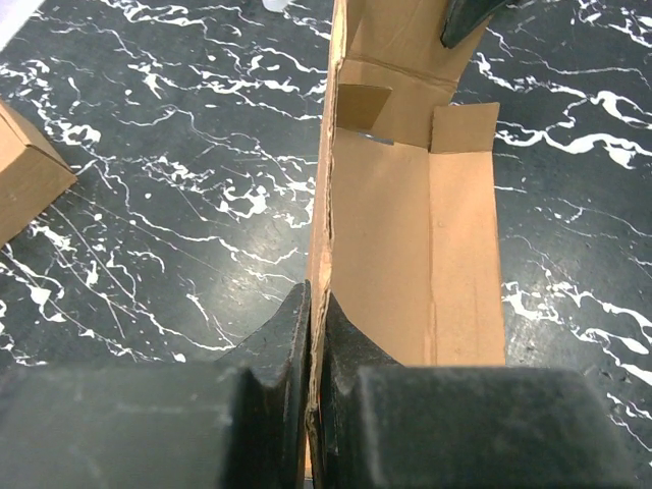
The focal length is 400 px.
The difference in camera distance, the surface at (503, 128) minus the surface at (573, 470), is 11.3 inches.
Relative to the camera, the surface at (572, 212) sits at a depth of 11.2 inches.
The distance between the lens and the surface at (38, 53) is 17.3 inches.
